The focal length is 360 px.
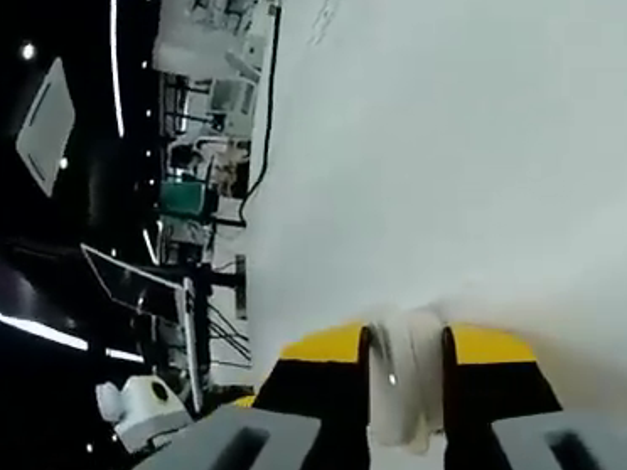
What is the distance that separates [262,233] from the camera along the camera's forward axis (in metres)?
0.560

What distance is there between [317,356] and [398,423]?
0.151 feet

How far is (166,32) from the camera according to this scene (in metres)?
5.228

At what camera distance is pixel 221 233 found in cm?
222.2

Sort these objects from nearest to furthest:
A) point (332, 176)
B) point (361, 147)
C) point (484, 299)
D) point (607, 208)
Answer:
point (607, 208) < point (484, 299) < point (361, 147) < point (332, 176)

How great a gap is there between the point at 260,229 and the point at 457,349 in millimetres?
503

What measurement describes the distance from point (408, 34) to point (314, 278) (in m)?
0.201

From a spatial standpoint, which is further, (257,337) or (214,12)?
(214,12)

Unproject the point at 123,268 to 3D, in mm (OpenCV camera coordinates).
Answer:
(-407, 88, 679)

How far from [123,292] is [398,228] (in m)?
0.854

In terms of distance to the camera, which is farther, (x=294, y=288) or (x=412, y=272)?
(x=294, y=288)

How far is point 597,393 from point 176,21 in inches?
266.87

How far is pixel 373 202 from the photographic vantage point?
0.204 metres

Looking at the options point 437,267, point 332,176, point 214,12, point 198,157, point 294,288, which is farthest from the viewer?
point 214,12

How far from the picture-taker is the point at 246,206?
2.528 feet

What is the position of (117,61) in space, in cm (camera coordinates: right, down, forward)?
(-325.0, -240.1, 446.8)

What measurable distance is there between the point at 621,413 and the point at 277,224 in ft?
1.374

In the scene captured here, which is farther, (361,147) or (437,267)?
(361,147)

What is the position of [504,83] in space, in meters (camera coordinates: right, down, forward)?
(0.069, -0.055, 0.108)

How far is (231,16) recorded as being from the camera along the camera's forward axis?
17.094 feet

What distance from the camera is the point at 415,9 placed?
0.170 metres

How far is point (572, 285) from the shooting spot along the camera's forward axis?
0.267 ft

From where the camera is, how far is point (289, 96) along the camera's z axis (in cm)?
48.1
